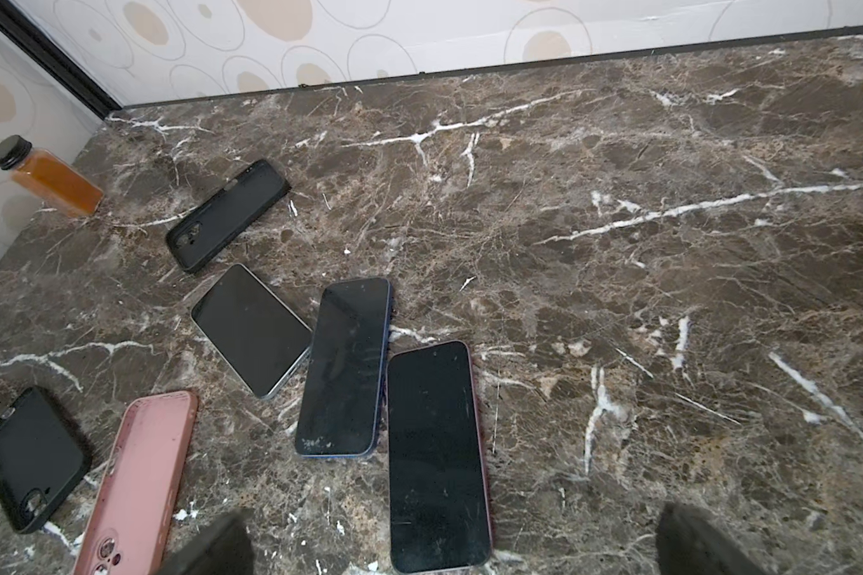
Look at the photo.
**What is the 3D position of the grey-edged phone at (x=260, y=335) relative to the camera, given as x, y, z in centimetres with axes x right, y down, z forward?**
-18.5, 4.1, 40.1

